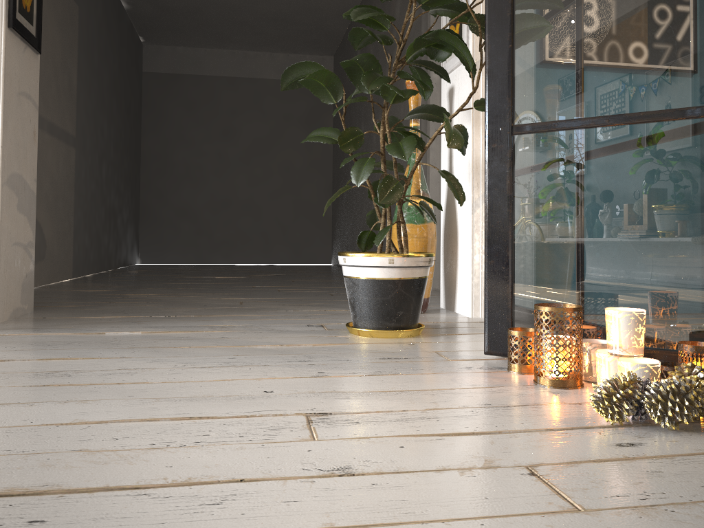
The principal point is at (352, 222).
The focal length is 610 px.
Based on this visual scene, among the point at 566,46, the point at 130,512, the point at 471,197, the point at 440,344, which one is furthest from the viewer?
the point at 471,197

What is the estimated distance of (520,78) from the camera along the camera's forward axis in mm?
1738

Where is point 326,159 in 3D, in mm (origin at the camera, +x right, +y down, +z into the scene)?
(-370, -898, 8727)

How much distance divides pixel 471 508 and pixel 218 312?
2.17 m

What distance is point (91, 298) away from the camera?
3.45m

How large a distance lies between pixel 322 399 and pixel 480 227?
162 cm

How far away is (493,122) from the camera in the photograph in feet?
5.80

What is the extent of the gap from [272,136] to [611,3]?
7.25 m

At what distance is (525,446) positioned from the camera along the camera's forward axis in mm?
1012

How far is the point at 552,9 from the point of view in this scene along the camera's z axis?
1692mm

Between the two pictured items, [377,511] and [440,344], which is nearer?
[377,511]

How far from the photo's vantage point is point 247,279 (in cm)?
521

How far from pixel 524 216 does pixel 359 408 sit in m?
0.79

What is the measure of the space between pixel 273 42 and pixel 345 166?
2.06 meters

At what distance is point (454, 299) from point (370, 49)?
389 cm

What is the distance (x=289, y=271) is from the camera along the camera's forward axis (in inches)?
256

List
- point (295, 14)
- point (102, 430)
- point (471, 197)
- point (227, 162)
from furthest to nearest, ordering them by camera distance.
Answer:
point (227, 162) → point (295, 14) → point (471, 197) → point (102, 430)

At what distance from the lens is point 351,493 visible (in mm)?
812

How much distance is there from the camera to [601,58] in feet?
5.30

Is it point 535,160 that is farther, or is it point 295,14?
point 295,14

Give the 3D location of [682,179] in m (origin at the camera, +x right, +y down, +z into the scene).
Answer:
(0.81, -0.11, 1.50)

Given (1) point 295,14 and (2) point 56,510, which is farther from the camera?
(1) point 295,14

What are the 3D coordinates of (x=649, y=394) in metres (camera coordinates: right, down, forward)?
(0.54, 0.31, 1.10)
